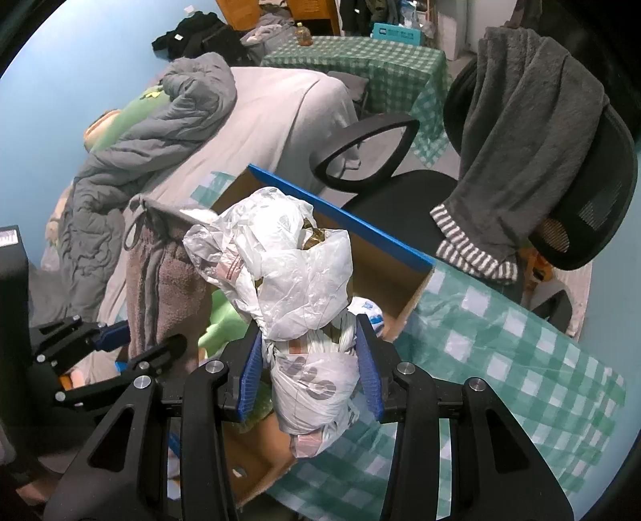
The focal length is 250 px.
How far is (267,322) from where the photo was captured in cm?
9.6

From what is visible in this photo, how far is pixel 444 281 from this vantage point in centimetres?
27.3

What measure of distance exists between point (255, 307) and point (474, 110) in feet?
1.812

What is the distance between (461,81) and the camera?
33.1 centimetres

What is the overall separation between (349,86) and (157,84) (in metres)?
1.135

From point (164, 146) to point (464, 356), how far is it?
1107 millimetres

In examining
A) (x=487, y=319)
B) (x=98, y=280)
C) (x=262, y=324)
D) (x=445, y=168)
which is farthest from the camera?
(x=445, y=168)

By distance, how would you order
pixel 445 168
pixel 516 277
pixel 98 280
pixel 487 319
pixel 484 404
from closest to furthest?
1. pixel 484 404
2. pixel 487 319
3. pixel 516 277
4. pixel 98 280
5. pixel 445 168

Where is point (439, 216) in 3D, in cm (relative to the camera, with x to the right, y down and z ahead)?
(30.3, -10.3, 52.0)

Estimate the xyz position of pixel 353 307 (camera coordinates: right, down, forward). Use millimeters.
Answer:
(45, 49, 249)

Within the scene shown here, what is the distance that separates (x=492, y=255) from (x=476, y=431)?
533 millimetres

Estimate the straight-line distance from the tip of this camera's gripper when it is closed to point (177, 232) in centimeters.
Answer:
9.7

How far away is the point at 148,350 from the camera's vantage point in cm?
12.8

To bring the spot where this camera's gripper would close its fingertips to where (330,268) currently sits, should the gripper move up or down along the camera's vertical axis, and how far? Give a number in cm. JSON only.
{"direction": "up", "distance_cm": 3.3}

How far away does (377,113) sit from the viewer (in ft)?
4.218

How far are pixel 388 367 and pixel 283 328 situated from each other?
42 mm

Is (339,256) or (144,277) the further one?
(144,277)

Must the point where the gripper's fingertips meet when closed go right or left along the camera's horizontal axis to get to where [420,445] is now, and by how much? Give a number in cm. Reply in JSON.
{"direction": "right", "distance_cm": 2.6}

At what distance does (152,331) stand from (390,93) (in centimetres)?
148.9

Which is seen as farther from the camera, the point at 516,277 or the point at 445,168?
the point at 445,168

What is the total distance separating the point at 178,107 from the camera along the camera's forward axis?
0.715 m

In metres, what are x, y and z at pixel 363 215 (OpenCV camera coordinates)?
(0.126, -0.104, 0.571)

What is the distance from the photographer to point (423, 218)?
0.537 m

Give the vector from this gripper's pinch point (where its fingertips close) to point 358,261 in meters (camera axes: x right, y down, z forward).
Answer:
(0.057, -0.035, 0.168)

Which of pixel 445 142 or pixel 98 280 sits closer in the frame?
pixel 98 280

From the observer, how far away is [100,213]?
0.793 meters

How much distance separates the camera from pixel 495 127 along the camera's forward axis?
332 millimetres
